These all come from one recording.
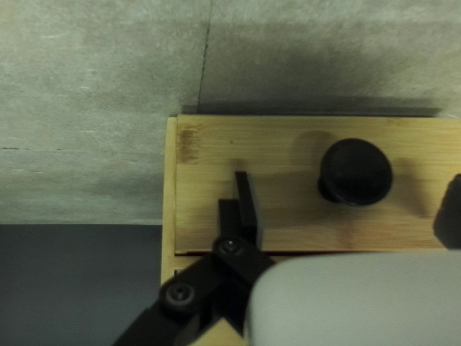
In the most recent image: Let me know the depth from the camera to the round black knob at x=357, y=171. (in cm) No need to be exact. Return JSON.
{"estimate_cm": 17}
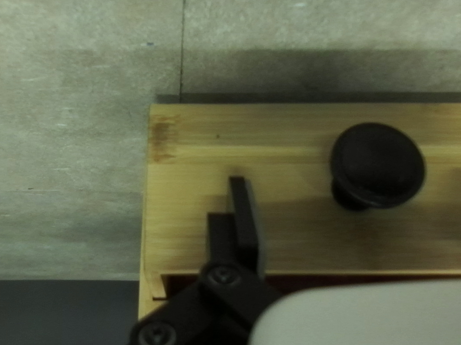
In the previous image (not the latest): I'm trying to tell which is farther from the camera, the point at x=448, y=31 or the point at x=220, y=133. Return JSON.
{"estimate": "point at x=220, y=133"}
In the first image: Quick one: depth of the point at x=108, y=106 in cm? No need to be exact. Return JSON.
{"estimate_cm": 18}
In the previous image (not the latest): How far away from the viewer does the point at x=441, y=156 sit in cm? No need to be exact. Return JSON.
{"estimate_cm": 19}
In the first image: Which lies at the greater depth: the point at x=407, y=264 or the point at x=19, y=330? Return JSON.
{"estimate": "point at x=19, y=330"}
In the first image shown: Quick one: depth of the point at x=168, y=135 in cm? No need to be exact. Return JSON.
{"estimate_cm": 18}
